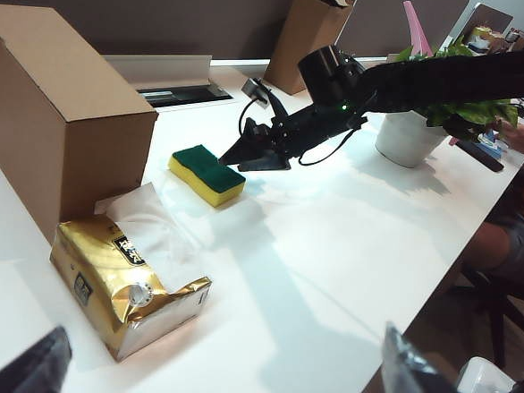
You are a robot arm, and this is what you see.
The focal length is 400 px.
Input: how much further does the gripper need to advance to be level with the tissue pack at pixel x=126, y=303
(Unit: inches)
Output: approximately 7.8 inches
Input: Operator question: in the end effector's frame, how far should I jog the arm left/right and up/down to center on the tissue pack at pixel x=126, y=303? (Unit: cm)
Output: left by 11.6 centimeters, down by 19.3 centimeters
